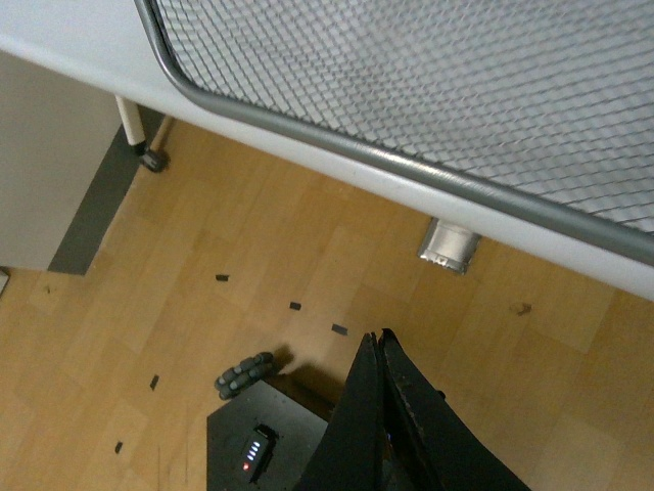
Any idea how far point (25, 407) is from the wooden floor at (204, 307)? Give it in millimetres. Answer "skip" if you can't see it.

746 millimetres.

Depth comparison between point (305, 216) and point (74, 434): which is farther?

Point (74, 434).

